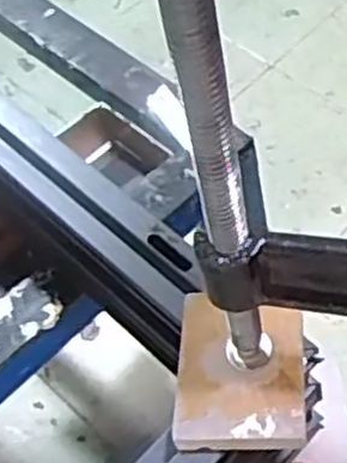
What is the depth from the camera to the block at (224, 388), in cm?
39.4
